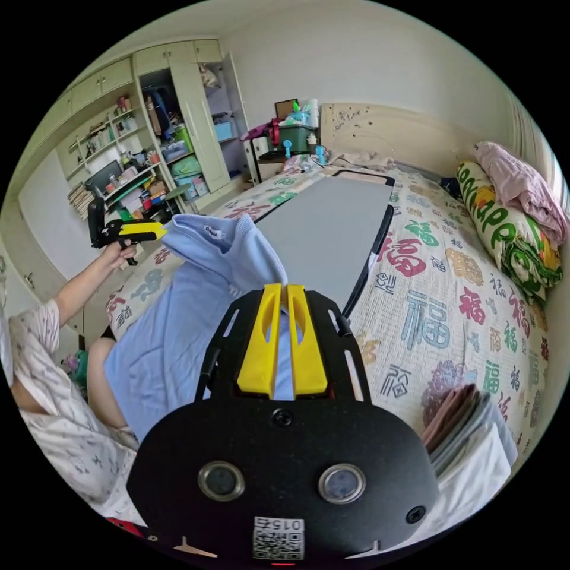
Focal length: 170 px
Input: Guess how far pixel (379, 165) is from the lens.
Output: 1.097m
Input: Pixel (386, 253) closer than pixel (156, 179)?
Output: yes
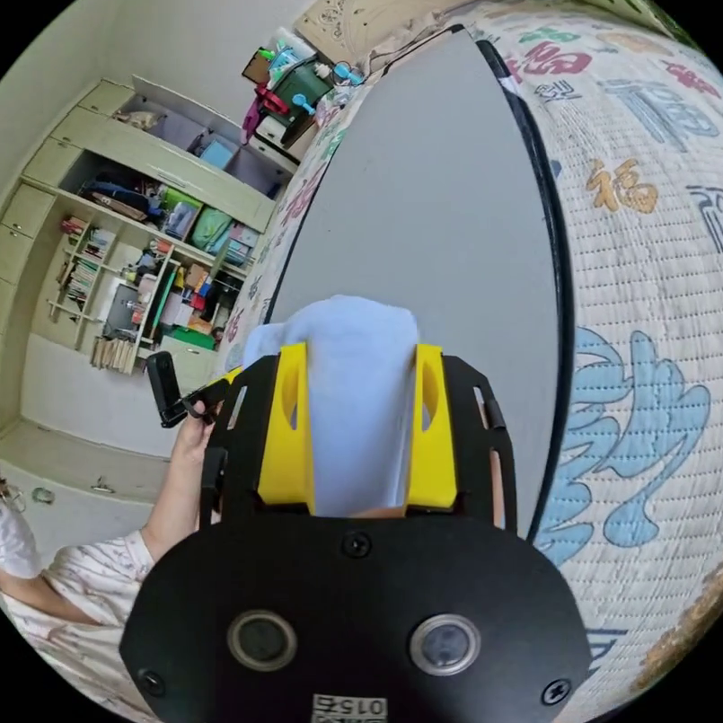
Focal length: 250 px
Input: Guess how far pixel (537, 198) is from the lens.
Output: 0.151m
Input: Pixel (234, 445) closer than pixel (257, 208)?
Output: yes
